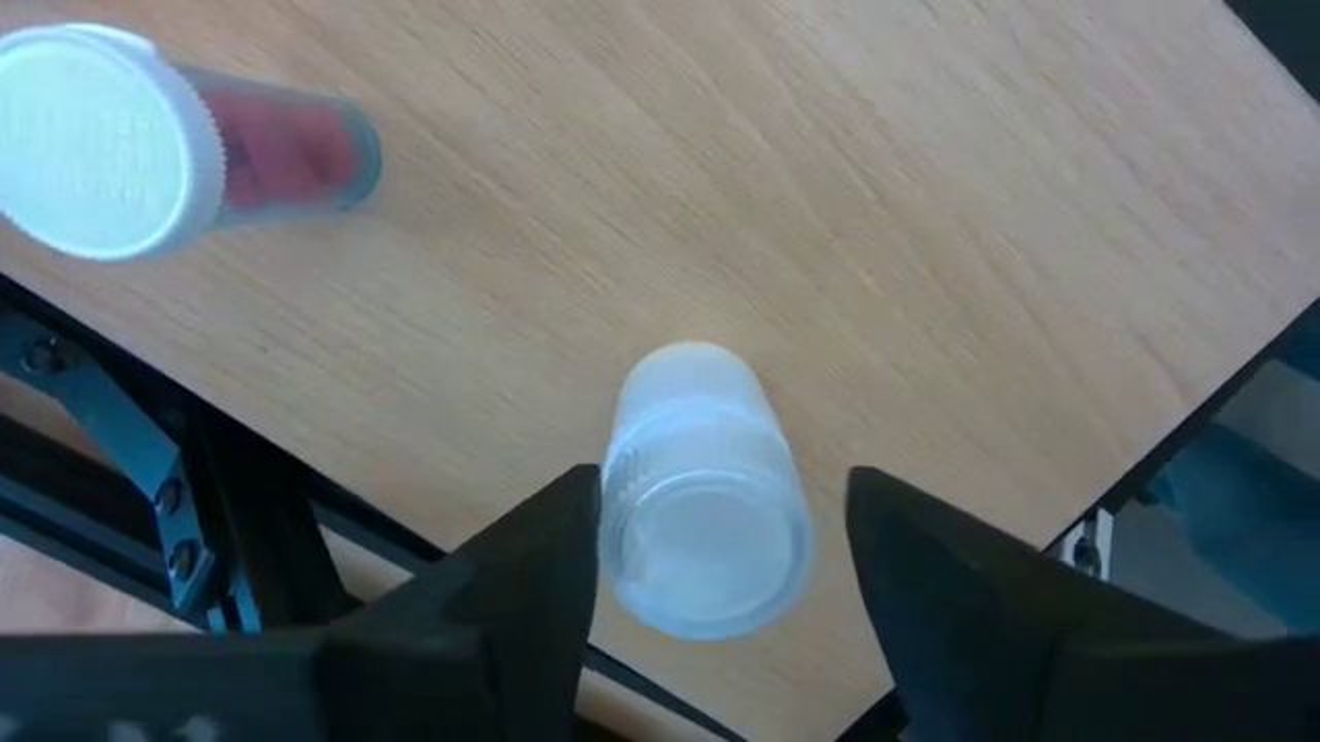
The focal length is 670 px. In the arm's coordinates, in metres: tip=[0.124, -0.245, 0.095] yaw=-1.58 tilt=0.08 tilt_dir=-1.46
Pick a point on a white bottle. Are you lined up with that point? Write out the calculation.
White bottle: pixel (704, 495)
Going straight down, the gripper lands at: (727, 493)
Offset right in the image: about -0.005 m
Offset up in the image: about 0.008 m
Image right, in the arm's axes = (cos(yaw), sin(yaw)) = (cos(-1.58), sin(-1.58)) = (-0.009, -1.000)
Image up, in the arm's axes = (-sin(yaw), cos(yaw)) = (1.000, -0.009)
Move = offset right * image right + offset up * image up = -0.005 * (-0.009, -1.000) + 0.008 * (1.000, -0.009) = (0.008, 0.005) m
New position = tip + move = (0.124, -0.245) + (0.008, 0.005) = (0.132, -0.240) m
Distance to move = sqrt(0.008^2 + 0.005^2) = 0.009 m
Lined up (within 0.02 m)? 0.009 < 0.02, so yes
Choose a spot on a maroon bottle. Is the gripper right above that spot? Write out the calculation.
Maroon bottle: pixel (178, 153)
Going straight down, the gripper lands at: (727, 493)
Offset right in the image: about -0.069 m
Offset up in the image: about 0.054 m
Image right, in the arm's axes = (cos(yaw), sin(yaw)) = (cos(-1.58), sin(-1.58)) = (-0.009, -1.000)
Image up, in the arm's axes = (-sin(yaw), cos(yaw)) = (1.000, -0.009)
Move = offset right * image right + offset up * image up = -0.069 * (-0.009, -1.000) + 0.054 * (1.000, -0.009) = (0.055, 0.069) m
New position = tip + move = (0.124, -0.245) + (0.055, 0.069) = (0.179, -0.176) m
Distance to move = sqrt(0.055^2 + 0.069^2) = 0.088 m
Lined up (within 0.02 m)? 0.088 >= 0.02, so no
